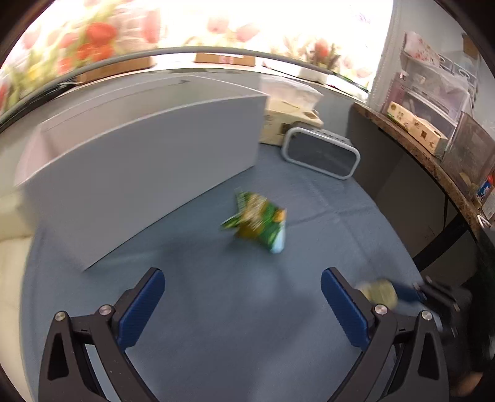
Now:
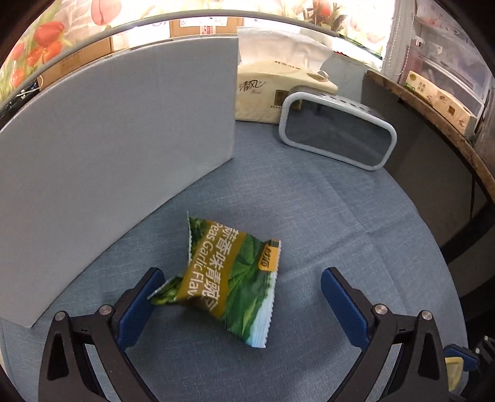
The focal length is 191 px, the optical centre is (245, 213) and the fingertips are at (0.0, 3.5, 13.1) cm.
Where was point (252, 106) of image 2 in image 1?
[265, 133]
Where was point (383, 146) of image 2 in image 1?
[351, 163]
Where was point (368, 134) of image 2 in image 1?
[341, 155]
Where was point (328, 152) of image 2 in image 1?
[314, 167]
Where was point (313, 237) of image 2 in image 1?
[301, 211]
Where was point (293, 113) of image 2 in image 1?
[292, 140]
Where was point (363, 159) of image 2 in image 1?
[337, 172]
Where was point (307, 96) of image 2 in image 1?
[302, 130]
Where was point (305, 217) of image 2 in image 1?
[297, 200]
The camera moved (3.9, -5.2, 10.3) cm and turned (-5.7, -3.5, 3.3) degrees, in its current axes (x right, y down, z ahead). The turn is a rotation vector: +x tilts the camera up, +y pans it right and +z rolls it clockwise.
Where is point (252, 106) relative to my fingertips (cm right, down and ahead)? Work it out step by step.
Same point in image 1: (265, 133)
Lens distortion: significant, but it mostly cancels in the depth
Without the rotation = (265, 133) rotated by (5.7, 3.5, -3.3) degrees = (273, 107)
Shift in x = 273 - 252 = 21 px
Pixels from centre = 273 - 245 = 28 px
Depth = (focal length * move right - pixels from centre * move ahead) / shift = (191 * 3.9 - 28 * 10.3) / 21 = (744.9 - 288.4) / 21 = 456.5 / 21 = 21.7 cm
Right of the camera: about 1.0 cm
Down from the camera: about -13.7 cm
Offset = (right, down, depth) - fingertips = (1.0, -13.7, 21.7) - (0.0, 3.5, 13.1) = (1.0, -17.2, 8.6) cm
Between the fingers? no
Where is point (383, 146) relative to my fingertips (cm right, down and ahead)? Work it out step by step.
Same point in image 1: (351, 163)
Lens distortion: too large to triangulate
Depth: about 16.5 cm
Right of the camera: about 15.8 cm
Down from the camera: about -7.7 cm
Offset = (right, down, depth) - fingertips = (15.8, -7.7, 16.5) - (0.0, 3.5, 13.1) = (15.8, -11.2, 3.4) cm
Between the fingers? no
